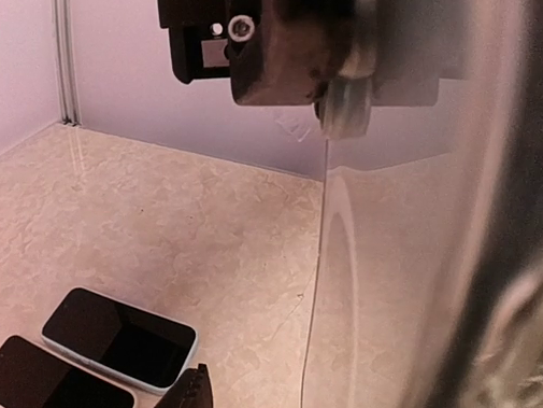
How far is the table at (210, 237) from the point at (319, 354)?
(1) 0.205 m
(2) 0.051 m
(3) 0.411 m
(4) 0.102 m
(1)
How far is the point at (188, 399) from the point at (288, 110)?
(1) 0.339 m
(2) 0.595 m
(2)
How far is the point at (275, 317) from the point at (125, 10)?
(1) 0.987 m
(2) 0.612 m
(2)
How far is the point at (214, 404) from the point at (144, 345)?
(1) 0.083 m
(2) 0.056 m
(1)
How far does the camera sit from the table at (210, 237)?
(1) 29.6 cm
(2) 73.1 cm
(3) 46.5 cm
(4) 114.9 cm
(3)
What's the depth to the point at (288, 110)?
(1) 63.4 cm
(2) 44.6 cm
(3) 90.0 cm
(1)
